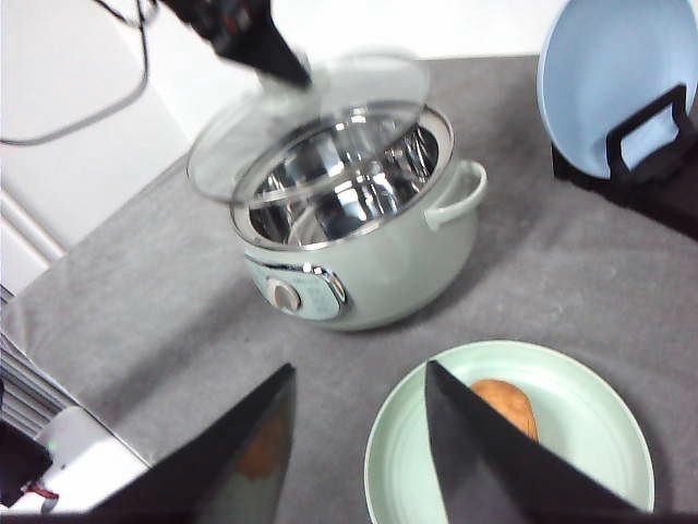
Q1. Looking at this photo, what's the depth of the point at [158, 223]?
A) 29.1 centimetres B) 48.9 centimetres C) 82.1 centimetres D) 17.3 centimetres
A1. C)

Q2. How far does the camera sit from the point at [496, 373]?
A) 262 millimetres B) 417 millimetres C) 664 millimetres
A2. B)

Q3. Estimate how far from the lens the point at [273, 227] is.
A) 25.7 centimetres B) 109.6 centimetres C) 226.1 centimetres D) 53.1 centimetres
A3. D)

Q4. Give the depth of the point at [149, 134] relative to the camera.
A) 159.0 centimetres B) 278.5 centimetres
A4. A)

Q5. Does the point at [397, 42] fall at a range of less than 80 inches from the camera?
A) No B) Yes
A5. B)

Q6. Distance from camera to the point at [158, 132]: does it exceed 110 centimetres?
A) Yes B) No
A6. A)

